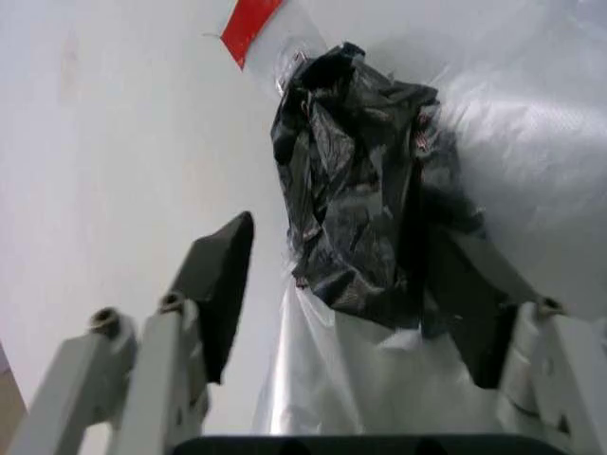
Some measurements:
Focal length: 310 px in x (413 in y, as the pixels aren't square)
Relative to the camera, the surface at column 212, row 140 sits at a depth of 0.230 meters.
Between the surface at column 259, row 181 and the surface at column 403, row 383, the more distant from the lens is the surface at column 259, row 181.
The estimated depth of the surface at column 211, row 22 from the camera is 0.216 meters.
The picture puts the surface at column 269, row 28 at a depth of 0.189 meters.
